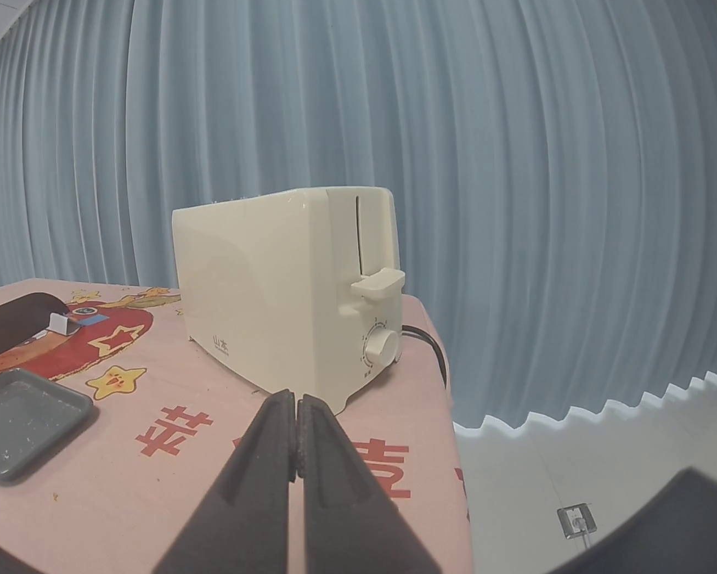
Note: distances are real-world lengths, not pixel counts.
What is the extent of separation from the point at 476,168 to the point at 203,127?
941 mm

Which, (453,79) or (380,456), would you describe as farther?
(453,79)

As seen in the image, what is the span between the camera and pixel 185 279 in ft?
0.859

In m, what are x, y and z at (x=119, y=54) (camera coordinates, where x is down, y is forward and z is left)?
(-1.047, 0.722, 1.038)

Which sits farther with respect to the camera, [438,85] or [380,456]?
[438,85]

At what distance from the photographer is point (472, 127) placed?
80.4 centimetres

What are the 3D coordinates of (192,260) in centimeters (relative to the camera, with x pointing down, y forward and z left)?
(-2.2, 24.0, 15.7)

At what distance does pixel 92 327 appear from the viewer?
11.86 inches

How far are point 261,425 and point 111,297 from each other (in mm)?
592

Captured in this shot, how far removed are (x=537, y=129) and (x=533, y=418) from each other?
1.121 metres

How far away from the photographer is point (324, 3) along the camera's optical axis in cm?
69.2

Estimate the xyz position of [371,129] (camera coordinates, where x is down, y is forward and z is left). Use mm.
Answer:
(-455, 761, -51)

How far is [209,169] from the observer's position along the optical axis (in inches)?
33.48

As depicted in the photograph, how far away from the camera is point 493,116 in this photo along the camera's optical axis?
2.563 feet

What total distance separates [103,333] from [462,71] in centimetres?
111.9

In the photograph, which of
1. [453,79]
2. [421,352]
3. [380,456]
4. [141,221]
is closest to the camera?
[380,456]

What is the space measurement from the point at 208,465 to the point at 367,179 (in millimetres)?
810

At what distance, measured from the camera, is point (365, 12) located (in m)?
0.666

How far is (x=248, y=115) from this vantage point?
30.93 inches

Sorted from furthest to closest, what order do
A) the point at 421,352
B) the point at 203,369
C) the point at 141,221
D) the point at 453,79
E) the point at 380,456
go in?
the point at 141,221 → the point at 453,79 → the point at 421,352 → the point at 203,369 → the point at 380,456

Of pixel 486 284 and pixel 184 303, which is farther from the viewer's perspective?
pixel 486 284

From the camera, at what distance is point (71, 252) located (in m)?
1.068

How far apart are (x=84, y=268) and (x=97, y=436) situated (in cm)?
159.3
